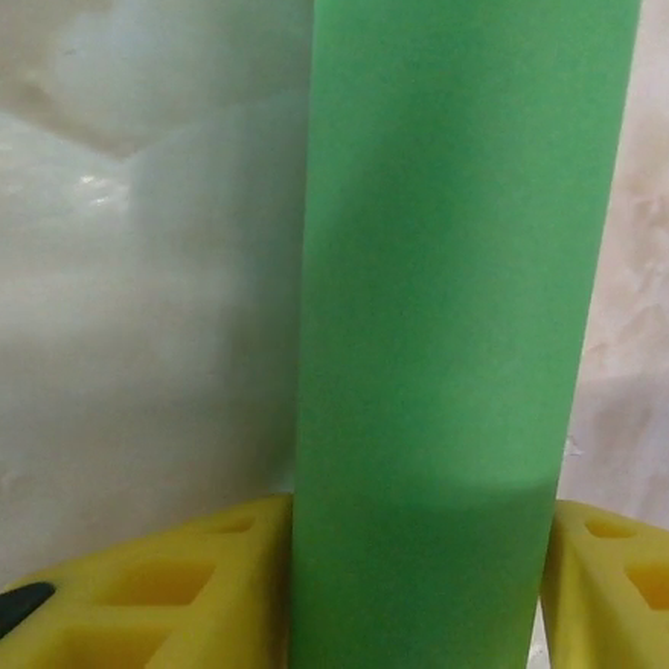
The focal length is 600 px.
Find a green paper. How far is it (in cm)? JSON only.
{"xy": [473, 55], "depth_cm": 5.9}
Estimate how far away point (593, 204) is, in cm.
6.9
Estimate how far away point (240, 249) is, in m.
0.082
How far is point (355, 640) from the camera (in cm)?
7.4
